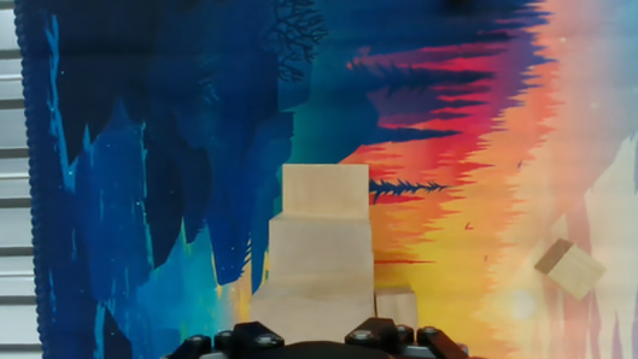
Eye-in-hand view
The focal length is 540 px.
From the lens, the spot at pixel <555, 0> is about 0.416 m away.
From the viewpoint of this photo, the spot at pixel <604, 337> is 0.418 m away.
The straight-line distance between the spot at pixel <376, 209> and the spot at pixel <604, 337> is 0.200 m.
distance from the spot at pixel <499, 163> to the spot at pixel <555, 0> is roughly 0.129 m
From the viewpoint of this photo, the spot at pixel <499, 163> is 0.421 m away.
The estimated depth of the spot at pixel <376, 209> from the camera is 0.428 m.
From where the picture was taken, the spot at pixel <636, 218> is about 0.415 m away.
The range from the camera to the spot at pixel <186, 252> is 0.438 m.
